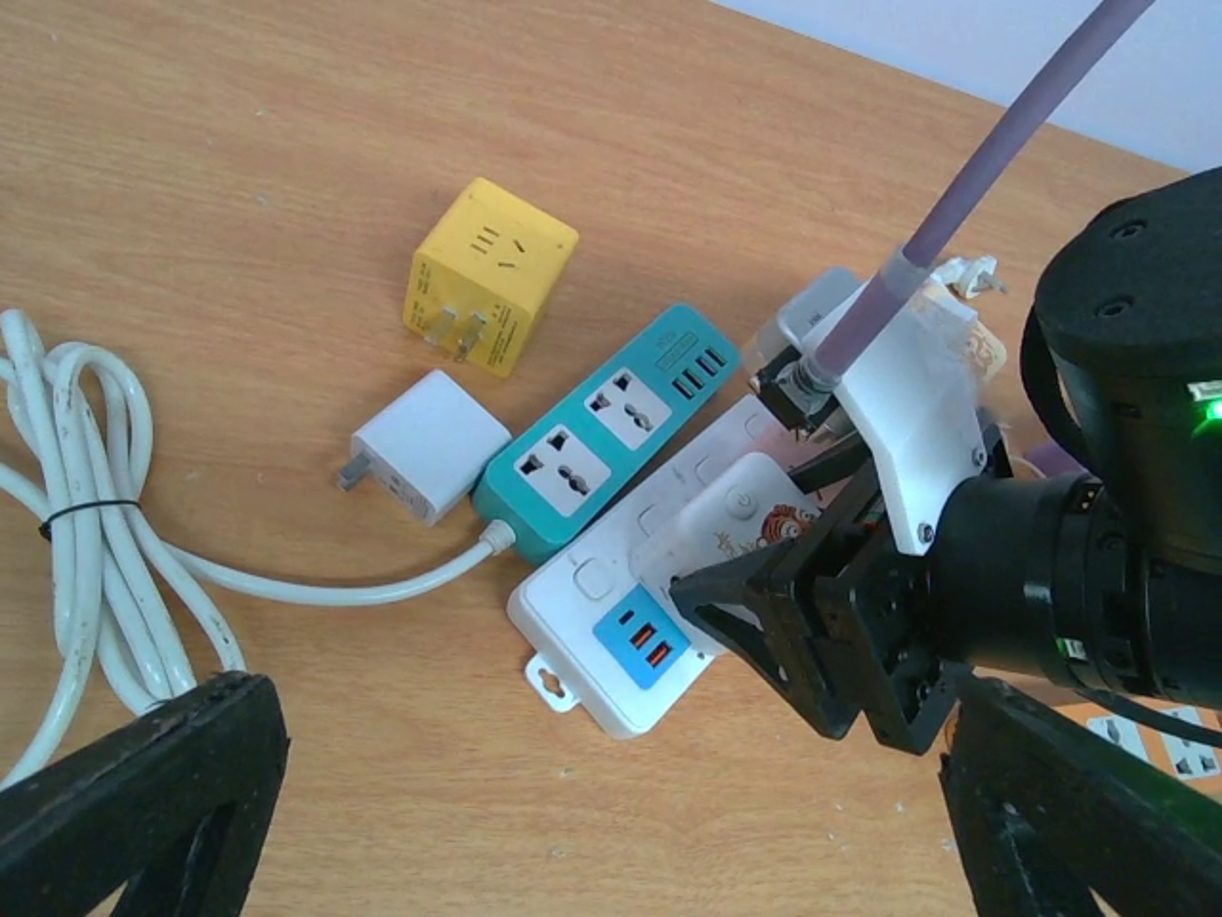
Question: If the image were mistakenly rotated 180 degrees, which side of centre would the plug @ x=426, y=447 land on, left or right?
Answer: right

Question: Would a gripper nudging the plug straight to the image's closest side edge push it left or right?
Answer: left

